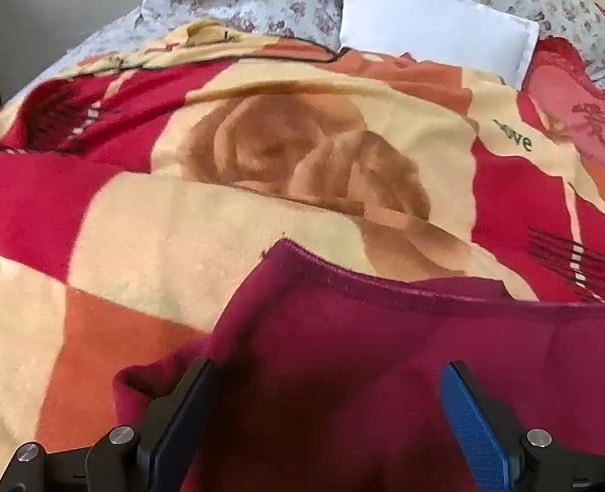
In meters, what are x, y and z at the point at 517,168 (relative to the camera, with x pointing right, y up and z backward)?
(0.218, 0.085, -0.313)

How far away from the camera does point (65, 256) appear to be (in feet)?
0.50

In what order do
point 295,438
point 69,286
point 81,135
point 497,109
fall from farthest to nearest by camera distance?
1. point 497,109
2. point 81,135
3. point 69,286
4. point 295,438

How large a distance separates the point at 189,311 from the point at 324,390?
0.07 m

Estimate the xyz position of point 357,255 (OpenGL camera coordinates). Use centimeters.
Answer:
(2.6, -0.4, -17.0)

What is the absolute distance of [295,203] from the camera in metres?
0.19

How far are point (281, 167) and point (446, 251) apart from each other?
4.60 inches

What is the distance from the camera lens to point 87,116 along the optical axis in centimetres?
27.6

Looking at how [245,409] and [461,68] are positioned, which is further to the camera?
[461,68]

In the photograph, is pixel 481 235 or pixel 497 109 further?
pixel 497 109

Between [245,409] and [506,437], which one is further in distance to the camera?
[245,409]

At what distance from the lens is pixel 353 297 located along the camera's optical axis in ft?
0.43

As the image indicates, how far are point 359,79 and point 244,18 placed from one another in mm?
481

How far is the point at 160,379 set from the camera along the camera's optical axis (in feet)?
0.41

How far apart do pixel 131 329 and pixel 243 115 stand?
16.0cm

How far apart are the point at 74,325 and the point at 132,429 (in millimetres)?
104

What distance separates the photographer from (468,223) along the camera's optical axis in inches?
10.76

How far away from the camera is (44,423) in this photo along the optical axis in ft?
0.40

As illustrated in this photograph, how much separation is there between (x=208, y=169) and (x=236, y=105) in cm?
5.7

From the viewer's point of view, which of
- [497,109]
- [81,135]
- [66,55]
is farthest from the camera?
[66,55]

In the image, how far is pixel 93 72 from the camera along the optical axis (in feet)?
1.08

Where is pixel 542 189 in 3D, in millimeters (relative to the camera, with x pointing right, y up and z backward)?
(247, 65, -307)

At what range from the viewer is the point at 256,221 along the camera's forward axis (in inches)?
6.68
